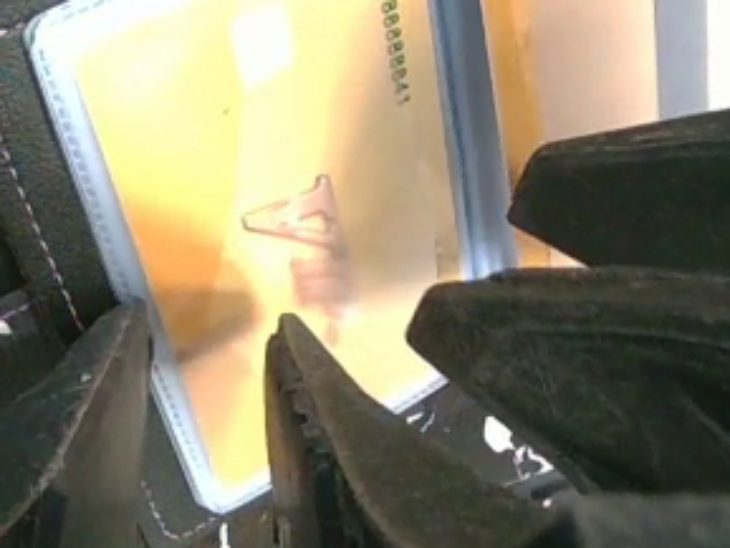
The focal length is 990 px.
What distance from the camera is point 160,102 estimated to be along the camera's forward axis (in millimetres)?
132

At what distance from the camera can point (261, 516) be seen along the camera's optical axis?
7.45 inches

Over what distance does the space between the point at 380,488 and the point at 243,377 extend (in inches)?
3.16

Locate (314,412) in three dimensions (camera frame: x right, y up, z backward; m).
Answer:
(-0.005, -0.014, -0.102)

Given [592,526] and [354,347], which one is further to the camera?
[354,347]

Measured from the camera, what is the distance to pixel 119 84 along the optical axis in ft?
0.42

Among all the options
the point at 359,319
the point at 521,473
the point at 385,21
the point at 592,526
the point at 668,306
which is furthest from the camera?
the point at 521,473

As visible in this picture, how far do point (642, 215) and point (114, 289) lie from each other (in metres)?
0.08

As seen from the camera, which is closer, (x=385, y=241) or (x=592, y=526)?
(x=592, y=526)

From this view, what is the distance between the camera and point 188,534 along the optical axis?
0.582 ft

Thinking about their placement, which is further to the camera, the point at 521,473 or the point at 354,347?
the point at 521,473

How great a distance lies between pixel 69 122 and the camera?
0.417 ft

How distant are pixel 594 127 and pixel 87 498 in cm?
12.4

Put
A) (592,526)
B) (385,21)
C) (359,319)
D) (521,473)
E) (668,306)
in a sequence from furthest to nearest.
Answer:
(521,473) > (359,319) > (385,21) > (668,306) > (592,526)

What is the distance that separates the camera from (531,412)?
5.47 inches

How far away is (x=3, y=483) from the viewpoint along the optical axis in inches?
3.16

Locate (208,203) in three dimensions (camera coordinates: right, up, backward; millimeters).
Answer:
(-23, 10, -143)

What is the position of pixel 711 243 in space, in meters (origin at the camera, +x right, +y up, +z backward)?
(0.050, 0.005, -0.155)

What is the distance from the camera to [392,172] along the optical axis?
15.9 cm

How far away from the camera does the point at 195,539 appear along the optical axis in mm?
180

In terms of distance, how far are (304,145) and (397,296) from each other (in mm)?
36

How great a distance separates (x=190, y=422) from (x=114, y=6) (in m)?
0.07

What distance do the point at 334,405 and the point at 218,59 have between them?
2.13 inches
